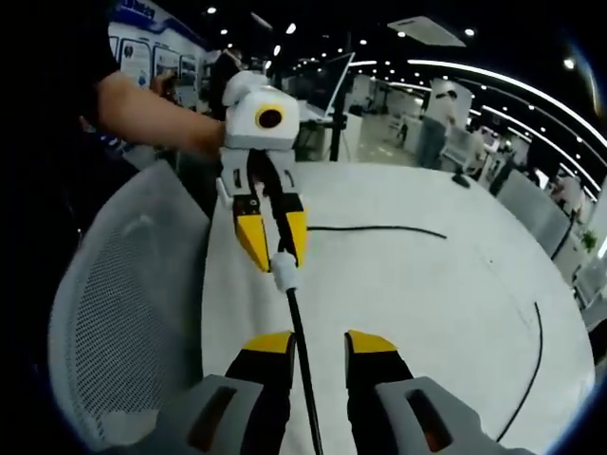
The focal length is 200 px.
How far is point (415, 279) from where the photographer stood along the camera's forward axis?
12.04 inches

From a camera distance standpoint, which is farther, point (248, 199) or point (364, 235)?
point (364, 235)

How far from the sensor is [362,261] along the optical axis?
33.0cm

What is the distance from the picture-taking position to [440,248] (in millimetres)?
372

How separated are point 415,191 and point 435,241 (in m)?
0.25

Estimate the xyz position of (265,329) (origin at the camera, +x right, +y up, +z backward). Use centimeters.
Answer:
(-5.7, -11.8, -22.8)

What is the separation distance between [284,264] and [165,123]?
0.29 metres

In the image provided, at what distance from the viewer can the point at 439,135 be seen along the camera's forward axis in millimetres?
2655

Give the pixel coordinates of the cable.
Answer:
[305,370]

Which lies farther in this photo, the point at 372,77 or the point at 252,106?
the point at 372,77

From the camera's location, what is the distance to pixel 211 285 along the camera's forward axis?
265 millimetres

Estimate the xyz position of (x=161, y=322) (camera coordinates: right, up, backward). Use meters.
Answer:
(-0.178, -0.105, -0.175)

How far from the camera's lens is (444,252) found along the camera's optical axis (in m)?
0.36

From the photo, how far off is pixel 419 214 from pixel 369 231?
18.4 centimetres

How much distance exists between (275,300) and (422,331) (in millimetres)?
216

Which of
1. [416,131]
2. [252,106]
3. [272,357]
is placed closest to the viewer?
[272,357]

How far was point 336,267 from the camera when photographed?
0.32 meters

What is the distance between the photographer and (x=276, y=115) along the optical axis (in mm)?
164
